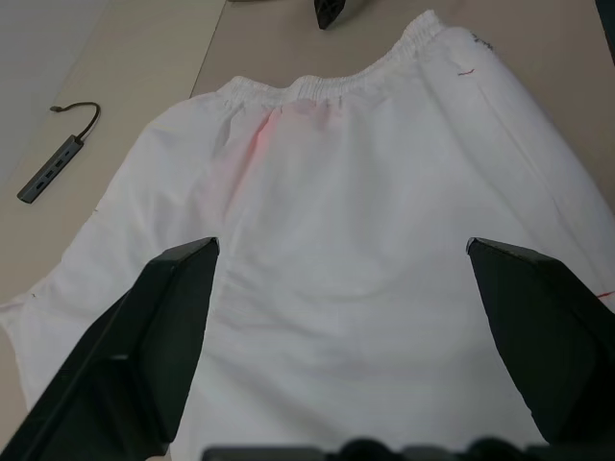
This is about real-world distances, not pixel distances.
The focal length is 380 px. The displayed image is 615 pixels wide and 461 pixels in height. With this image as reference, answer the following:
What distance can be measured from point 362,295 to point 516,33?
21.7 centimetres

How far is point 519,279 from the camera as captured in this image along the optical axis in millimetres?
80

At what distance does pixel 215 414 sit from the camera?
22.4 cm

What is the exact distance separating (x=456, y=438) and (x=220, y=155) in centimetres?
26.8

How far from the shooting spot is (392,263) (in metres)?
0.221

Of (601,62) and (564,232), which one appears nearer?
(564,232)

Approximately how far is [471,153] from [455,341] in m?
0.112

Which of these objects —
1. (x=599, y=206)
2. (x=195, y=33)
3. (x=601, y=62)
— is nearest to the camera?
(x=599, y=206)

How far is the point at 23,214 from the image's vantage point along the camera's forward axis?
51.5 cm

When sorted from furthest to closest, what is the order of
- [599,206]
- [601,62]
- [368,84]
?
[368,84]
[601,62]
[599,206]

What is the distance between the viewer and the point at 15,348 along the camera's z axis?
0.367 meters

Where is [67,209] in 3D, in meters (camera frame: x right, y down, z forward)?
(-0.292, -0.026, 0.457)

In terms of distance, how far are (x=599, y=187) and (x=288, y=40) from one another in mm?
322

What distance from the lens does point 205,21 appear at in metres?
0.520

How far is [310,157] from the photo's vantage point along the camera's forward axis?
0.922ft

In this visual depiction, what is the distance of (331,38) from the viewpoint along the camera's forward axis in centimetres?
36.6

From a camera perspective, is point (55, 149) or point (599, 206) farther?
point (55, 149)

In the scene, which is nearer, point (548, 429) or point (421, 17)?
point (548, 429)

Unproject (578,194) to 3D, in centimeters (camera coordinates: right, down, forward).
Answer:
(13.0, -1.8, 18.0)

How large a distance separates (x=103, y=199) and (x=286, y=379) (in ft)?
0.958

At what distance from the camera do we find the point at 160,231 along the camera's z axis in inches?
12.87

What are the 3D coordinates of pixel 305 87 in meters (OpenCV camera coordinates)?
(-0.002, -0.119, 0.314)

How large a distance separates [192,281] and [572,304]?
74mm
